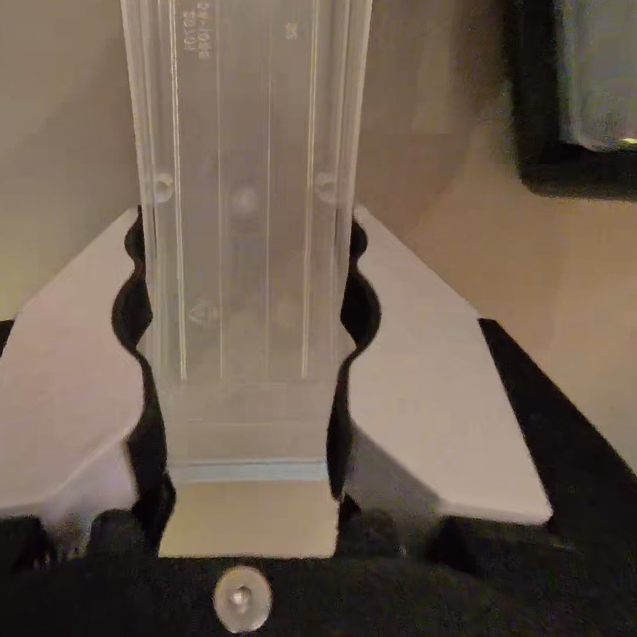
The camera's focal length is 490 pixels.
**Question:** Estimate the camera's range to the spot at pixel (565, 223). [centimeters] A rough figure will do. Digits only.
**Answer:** 22

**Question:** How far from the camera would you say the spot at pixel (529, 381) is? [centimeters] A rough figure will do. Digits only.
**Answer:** 9

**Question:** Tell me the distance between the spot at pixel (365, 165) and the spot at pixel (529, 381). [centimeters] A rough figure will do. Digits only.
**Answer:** 13

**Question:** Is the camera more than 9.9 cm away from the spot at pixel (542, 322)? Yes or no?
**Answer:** Yes.

